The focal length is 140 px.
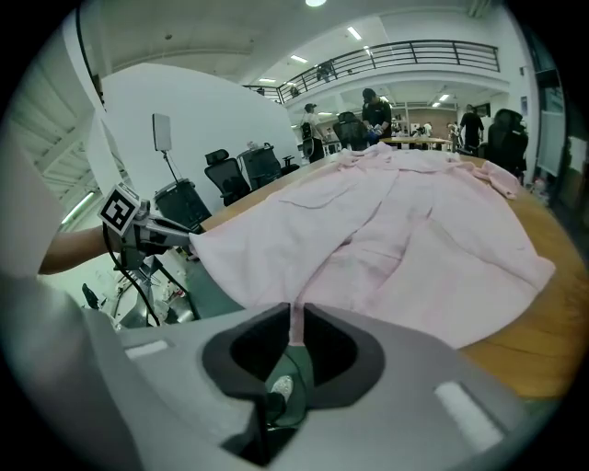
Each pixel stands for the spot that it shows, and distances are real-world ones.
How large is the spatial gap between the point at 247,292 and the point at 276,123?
13.788 feet

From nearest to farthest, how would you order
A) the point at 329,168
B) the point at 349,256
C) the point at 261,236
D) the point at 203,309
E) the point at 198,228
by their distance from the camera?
the point at 349,256 → the point at 261,236 → the point at 329,168 → the point at 203,309 → the point at 198,228

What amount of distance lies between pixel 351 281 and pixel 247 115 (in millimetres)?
3696

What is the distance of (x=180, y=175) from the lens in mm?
1769

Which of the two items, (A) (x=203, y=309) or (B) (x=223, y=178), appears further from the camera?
(B) (x=223, y=178)

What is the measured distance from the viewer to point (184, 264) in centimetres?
172.6

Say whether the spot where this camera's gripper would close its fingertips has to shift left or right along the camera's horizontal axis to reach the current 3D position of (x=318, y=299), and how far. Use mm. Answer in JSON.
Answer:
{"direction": "right", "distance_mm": 28}

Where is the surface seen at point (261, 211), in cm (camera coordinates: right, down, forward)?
(-7.9, -5.7, 31.6)

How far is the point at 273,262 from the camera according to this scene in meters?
0.177

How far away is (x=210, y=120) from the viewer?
1.870 metres

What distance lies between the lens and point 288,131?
3415 millimetres

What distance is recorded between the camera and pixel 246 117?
7.818 feet

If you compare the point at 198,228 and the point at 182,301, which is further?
the point at 198,228

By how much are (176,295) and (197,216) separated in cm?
99.3

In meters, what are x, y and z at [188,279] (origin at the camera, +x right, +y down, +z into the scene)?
(-1.340, 0.547, 1.434)

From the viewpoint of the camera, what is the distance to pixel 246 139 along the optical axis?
249.2cm

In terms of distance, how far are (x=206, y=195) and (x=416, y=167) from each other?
2.726m

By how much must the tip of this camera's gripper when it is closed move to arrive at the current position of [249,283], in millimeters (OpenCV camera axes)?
(-51, 8, 59)

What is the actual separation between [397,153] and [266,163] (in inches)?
87.42

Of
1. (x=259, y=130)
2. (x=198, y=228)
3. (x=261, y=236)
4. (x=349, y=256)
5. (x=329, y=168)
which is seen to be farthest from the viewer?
(x=259, y=130)

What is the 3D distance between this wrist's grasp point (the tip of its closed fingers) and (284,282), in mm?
39

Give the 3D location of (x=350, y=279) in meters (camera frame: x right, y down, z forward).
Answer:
(0.052, 0.042, 0.124)

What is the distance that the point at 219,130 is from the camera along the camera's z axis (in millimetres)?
2049

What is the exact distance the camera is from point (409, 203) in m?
0.194

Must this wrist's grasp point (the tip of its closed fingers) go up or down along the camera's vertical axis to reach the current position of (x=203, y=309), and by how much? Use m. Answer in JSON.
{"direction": "down", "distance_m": 0.625}

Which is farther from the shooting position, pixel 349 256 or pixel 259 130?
pixel 259 130

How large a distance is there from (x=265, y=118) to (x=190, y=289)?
381.5 centimetres
